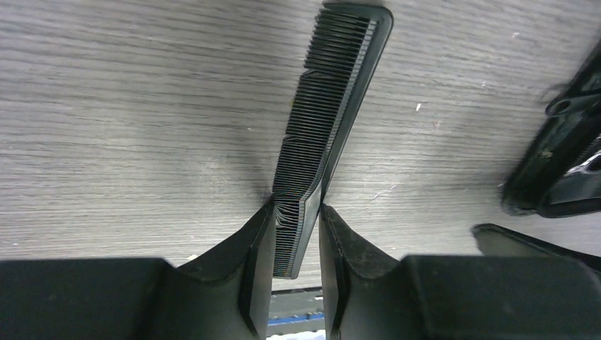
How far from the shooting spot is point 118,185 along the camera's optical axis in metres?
0.12

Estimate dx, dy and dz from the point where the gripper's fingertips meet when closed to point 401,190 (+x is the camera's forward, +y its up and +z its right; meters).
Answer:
(0.009, 0.008, 0.056)

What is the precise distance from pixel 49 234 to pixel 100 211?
0.095 feet

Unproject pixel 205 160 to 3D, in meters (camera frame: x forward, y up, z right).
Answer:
(0.117, 0.004, -0.036)

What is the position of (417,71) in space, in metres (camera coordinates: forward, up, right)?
(0.104, 0.034, 0.040)

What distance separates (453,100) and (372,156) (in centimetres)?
3.8

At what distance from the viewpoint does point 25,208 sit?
119 mm

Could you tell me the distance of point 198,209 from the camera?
0.456ft

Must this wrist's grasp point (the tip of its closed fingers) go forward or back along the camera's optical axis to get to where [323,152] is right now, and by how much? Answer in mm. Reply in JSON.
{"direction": "back", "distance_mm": 26}

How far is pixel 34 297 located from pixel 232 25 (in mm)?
73

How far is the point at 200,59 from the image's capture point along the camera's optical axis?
8.7 centimetres

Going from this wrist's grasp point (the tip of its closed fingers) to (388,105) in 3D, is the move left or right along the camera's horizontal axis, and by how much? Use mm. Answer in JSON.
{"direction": "right", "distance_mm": 36}

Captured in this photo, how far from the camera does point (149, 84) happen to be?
0.09 m

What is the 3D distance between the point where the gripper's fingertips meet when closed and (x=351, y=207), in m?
0.03

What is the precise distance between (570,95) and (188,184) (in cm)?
15.7

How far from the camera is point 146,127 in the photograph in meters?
0.10

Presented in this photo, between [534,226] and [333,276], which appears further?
[534,226]

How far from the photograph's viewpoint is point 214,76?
9.1cm

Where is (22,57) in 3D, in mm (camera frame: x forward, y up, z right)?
(77, 29, -71)

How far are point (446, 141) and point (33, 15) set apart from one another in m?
0.14

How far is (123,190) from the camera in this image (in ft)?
0.40

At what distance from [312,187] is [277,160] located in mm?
23

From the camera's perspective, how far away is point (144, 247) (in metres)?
0.15

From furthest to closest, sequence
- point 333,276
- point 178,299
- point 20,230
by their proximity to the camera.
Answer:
point 20,230 → point 333,276 → point 178,299

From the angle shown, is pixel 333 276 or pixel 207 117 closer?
pixel 333 276

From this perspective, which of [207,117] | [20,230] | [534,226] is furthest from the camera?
[534,226]
